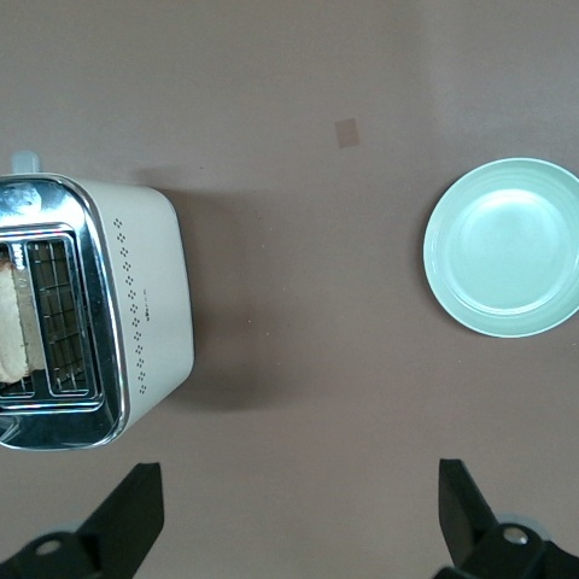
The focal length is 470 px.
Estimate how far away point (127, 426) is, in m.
0.431
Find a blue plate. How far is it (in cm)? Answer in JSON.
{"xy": [515, 247], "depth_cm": 53.3}
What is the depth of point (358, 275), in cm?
55.8
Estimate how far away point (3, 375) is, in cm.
38.4
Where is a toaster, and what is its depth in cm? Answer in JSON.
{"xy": [94, 246], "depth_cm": 39.1}
